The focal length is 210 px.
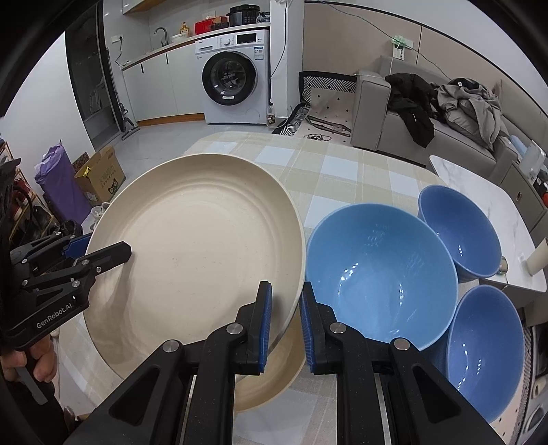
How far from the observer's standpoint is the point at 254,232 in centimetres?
16.7

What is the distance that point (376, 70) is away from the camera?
4.605 feet

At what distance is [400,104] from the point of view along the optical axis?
102.9cm

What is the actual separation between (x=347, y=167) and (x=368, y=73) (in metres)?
1.454

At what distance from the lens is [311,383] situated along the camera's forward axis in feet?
0.642

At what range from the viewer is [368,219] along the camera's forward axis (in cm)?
24.4

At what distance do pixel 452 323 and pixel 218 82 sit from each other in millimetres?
2065

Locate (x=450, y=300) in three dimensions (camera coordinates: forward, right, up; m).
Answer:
(0.164, 0.176, -0.068)

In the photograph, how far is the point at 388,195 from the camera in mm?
393

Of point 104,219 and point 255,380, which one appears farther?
point 255,380

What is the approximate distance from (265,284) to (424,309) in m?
0.196

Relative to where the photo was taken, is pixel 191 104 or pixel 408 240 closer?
pixel 408 240

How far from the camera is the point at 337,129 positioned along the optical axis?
5.407 feet

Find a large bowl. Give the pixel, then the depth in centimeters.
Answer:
(380, 277), 25.8 centimeters

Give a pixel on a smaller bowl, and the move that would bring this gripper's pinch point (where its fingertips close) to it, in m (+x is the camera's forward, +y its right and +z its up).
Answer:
(459, 233), offset (0.155, 0.318, 0.042)

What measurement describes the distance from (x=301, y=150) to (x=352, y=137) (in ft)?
3.623

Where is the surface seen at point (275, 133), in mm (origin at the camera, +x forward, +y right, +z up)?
(1570, -75, 838)

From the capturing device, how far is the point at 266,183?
16.8 cm

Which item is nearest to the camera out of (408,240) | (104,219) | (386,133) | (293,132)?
(104,219)
